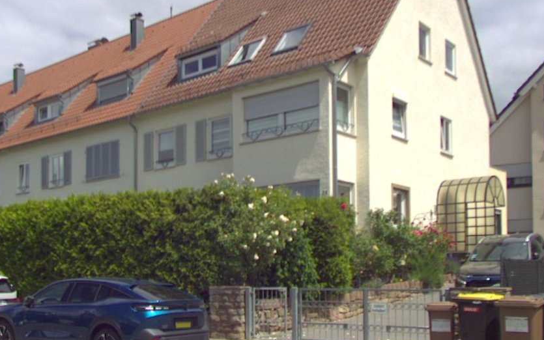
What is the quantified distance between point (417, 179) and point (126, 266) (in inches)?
465

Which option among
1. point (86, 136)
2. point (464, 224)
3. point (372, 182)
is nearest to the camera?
point (372, 182)

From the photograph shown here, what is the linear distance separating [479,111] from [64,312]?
2205cm

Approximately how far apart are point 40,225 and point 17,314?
5.61 m

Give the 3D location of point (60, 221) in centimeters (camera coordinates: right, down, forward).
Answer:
(-536, 121, 1596)

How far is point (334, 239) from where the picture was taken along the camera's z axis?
1633 centimetres

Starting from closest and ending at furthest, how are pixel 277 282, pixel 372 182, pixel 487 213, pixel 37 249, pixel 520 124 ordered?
pixel 277 282 < pixel 37 249 < pixel 372 182 < pixel 487 213 < pixel 520 124

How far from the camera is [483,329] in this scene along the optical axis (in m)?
10.2

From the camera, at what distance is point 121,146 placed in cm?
2707

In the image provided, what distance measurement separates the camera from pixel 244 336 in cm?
1310

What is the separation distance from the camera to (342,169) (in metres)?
19.9

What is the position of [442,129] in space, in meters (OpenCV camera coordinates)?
(6.20, -1.38, 25.45)

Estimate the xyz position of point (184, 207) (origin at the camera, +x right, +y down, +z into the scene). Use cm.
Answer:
(-192, 79, 1424)

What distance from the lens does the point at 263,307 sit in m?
13.9

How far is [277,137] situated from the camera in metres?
20.7

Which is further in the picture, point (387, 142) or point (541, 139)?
point (541, 139)

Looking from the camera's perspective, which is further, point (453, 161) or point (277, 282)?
point (453, 161)

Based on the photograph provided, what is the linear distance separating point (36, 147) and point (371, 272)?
62.3 ft

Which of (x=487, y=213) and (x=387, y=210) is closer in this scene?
(x=387, y=210)

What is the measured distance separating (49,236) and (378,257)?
9115 millimetres

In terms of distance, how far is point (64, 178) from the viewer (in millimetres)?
29191

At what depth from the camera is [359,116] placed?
20671 mm

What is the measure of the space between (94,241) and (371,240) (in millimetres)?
8070
